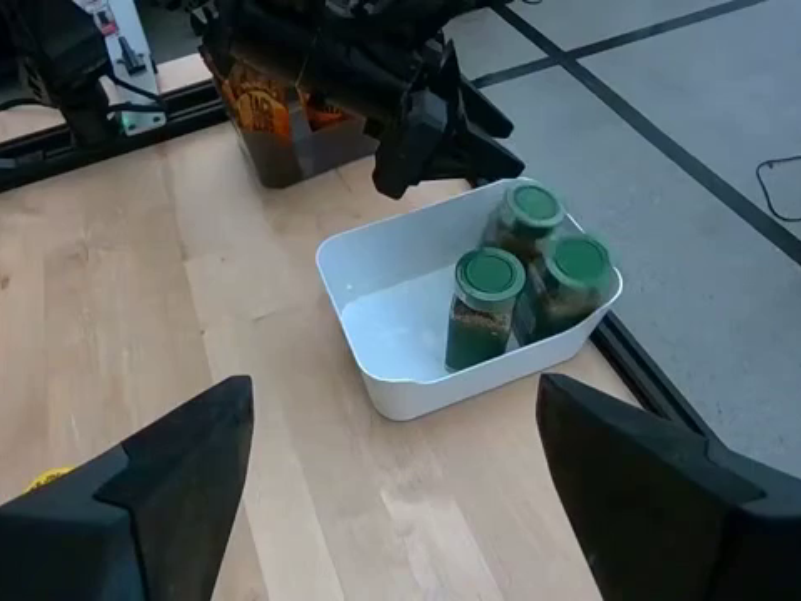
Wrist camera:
**Suppose the green-lidded jar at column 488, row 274 was the goal and the gripper had been traveling to the right as the camera sees it. Has it overshot or stopped short?**
Stopped short

**Reading the camera's view from left to right, is the gripper reached after the lid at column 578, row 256?**
No

**Compared with the spot now at the image centre, does the lid slip out of the picture later or earlier when the camera turns right?**
Later

